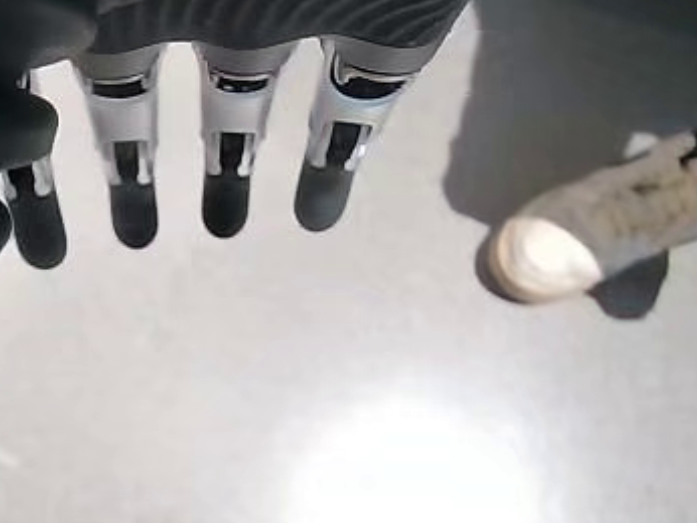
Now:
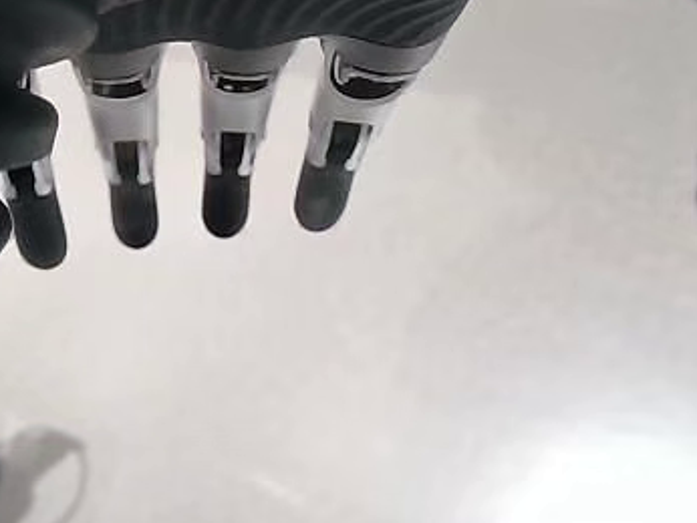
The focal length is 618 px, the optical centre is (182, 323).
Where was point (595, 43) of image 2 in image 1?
hidden
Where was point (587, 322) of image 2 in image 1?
[336, 296]
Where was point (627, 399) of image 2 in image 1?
[363, 371]
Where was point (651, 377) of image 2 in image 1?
[386, 351]
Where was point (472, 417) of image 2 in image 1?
[222, 385]
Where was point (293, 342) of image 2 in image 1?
[51, 300]
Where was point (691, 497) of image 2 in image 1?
[408, 466]
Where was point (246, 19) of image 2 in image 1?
on the gripper
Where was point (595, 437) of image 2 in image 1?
[331, 407]
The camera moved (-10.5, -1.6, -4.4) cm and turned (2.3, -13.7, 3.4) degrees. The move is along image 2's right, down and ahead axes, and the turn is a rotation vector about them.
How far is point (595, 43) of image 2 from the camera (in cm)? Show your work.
Match in image 1: hidden, so can't triangulate
Depth: about 70.0 cm
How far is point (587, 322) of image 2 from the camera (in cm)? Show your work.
Match in image 1: (336, 296)
Lens distortion: small
With the camera's turn undone = (336, 296) rotated by (-2.3, 13.7, -3.4) degrees = (505, 305)
Disparity in x = 505 - 587 = -82 px
Pixels from centre = 505 - 182 = 323 px
Depth = (focal length * move right - pixels from centre * move ahead) / disparity = (618 * (-10.5) - 323 * (-4.4)) / (-82) = (-6489 - (-1421.2)) / (-82) = -5067.8 / (-82) = 61.8 cm
